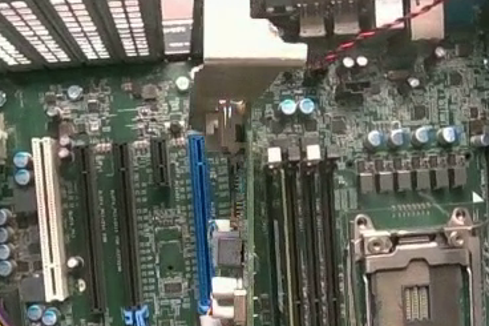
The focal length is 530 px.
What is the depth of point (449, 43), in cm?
28.6
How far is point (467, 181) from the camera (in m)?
0.290
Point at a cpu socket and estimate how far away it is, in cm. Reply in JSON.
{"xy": [416, 286], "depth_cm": 29.0}
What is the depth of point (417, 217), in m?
0.289
